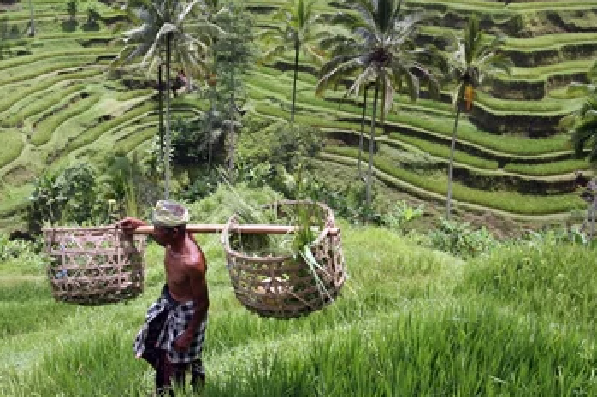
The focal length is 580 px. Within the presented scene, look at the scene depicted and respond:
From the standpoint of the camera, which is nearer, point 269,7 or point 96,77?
point 96,77

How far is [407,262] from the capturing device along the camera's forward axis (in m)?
9.41

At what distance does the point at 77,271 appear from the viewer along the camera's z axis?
156 inches

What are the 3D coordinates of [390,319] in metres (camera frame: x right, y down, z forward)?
(0.68, 0.91, 4.47)

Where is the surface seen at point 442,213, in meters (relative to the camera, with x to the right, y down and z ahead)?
(6.22, 0.66, 26.76)

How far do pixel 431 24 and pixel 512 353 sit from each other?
37.7 m

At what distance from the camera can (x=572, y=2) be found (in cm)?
3874

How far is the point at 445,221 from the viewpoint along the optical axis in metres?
22.3

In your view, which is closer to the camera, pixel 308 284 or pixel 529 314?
pixel 308 284

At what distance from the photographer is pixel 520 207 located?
1047 inches

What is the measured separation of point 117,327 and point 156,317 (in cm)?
304

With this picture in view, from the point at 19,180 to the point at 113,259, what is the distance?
24.1m

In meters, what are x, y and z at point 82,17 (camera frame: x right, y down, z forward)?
(-15.83, -13.26, 41.27)

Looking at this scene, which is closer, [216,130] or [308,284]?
[308,284]

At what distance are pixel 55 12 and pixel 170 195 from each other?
80.6 ft

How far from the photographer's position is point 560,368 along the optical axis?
3.24 m

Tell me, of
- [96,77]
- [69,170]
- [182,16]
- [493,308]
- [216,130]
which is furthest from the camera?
[96,77]

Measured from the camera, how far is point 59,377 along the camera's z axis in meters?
4.46

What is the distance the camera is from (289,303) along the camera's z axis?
3330 millimetres

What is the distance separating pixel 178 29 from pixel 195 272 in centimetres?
1746

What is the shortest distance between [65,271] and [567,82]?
3419 centimetres

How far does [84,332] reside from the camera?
21.4 feet

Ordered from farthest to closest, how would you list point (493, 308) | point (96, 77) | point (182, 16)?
point (96, 77)
point (182, 16)
point (493, 308)
